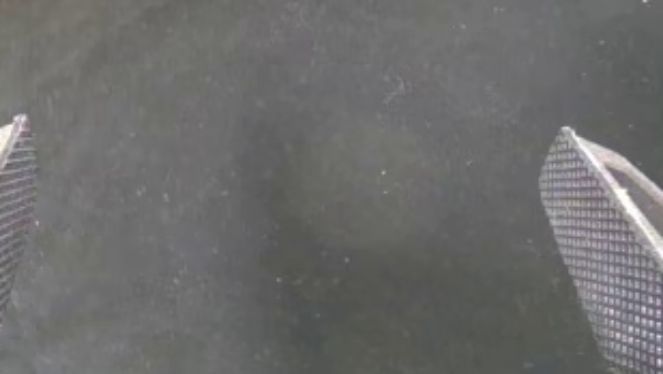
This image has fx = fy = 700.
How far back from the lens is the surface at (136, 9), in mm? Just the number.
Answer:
211
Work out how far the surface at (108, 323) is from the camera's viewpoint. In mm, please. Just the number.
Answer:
182
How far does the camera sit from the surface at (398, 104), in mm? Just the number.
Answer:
212
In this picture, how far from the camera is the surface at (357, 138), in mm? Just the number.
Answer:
207
